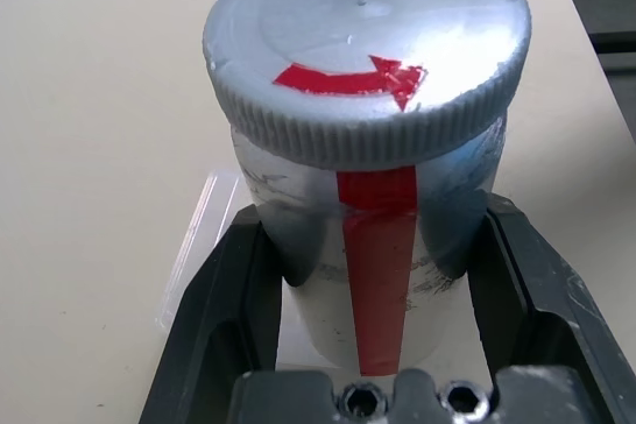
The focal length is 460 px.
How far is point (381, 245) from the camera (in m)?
0.084
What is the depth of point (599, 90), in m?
0.347
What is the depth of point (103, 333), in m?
0.228
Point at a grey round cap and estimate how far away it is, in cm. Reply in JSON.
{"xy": [362, 53], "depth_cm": 6.7}
